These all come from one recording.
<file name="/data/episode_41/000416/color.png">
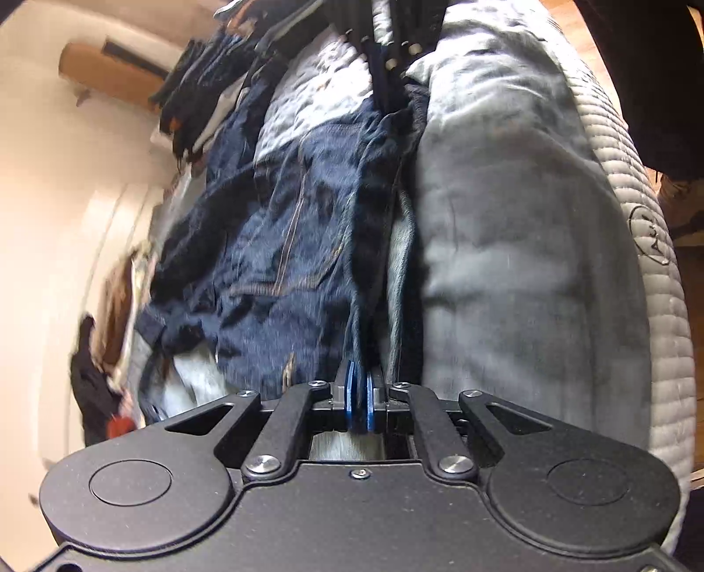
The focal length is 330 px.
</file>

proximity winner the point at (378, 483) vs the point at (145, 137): the point at (378, 483)
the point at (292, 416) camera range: 84 millimetres
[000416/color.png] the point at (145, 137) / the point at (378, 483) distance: 2256 millimetres
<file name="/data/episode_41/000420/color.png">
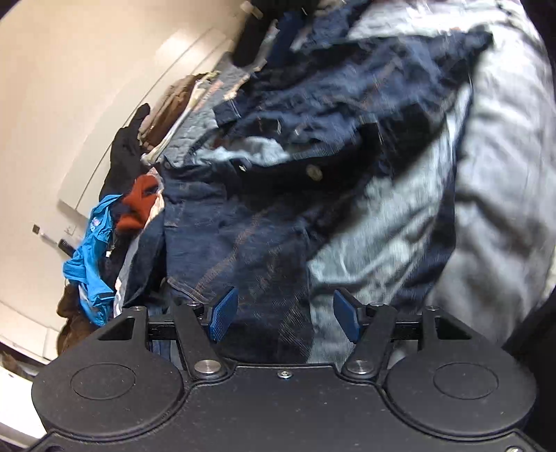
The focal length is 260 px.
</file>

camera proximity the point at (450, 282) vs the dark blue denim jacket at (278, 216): the point at (450, 282)
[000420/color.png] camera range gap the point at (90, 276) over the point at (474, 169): 587 millimetres
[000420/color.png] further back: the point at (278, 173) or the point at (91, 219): the point at (91, 219)
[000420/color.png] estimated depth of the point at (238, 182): 395 millimetres
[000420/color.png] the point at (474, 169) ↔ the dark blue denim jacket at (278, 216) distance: 216 millimetres
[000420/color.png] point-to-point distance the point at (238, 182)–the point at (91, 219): 962 millimetres
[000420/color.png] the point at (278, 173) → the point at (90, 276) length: 882 millimetres
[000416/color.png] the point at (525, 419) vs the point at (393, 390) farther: the point at (393, 390)
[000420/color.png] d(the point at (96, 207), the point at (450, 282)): 1260 millimetres
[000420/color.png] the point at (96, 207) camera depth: 950 millimetres
